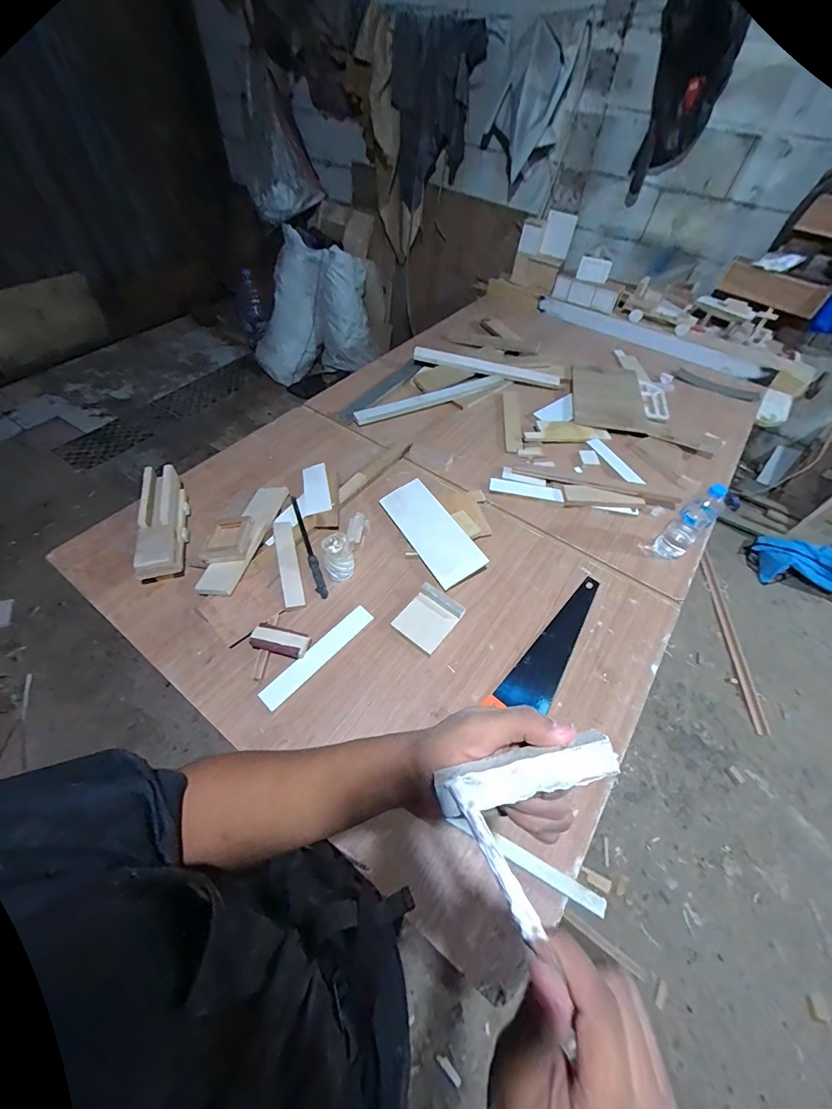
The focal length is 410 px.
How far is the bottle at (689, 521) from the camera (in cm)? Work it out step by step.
Endpoints: (657, 556), (726, 487)
Real size ≈ 22.5 cm
Apparent size = √((726 - 657)² + (556 - 487)²) = 98 px
Depth = focal length × real size / apparent size = 410 × 22.5 / 98 = 94.1 cm
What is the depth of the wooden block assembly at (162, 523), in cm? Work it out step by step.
Endpoints: (167, 464), (157, 580)
Real size ≈ 26.8 cm
Apparent size = √((167 - 157)² + (580 - 464)²) = 116 px
Depth = focal length × real size / apparent size = 410 × 26.8 / 116 = 94.7 cm
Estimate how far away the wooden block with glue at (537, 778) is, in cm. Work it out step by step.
Endpoints: (436, 798), (612, 750)
Real size ≈ 10.1 cm
Apparent size = √((612 - 436)² + (798 - 750)²) = 182 px
Depth = focal length × real size / apparent size = 410 × 10.1 / 182 = 22.8 cm
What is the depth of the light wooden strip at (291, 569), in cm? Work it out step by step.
Endpoints: (280, 518), (295, 608)
Real size ≈ 20.5 cm
Apparent size = √((295 - 280)² + (608 - 518)²) = 91 px
Depth = focal length × real size / apparent size = 410 × 20.5 / 91 = 92.4 cm
